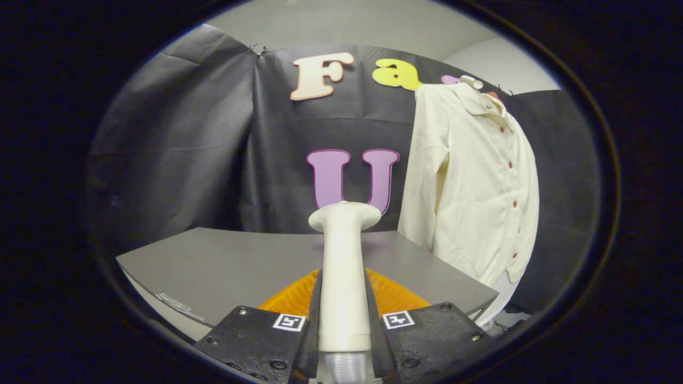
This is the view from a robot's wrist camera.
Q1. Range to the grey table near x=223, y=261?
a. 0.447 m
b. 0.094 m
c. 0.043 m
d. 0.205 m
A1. d

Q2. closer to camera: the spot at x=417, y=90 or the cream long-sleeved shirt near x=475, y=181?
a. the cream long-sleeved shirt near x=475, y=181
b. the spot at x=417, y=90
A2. a

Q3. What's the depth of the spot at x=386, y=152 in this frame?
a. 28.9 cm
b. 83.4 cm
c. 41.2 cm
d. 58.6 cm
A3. d

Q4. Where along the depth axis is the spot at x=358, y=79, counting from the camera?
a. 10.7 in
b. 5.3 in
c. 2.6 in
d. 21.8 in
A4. d

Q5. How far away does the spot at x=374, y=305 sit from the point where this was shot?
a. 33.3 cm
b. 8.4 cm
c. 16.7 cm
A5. b

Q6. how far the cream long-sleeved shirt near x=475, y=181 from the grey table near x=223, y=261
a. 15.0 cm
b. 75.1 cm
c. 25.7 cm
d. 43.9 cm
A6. d

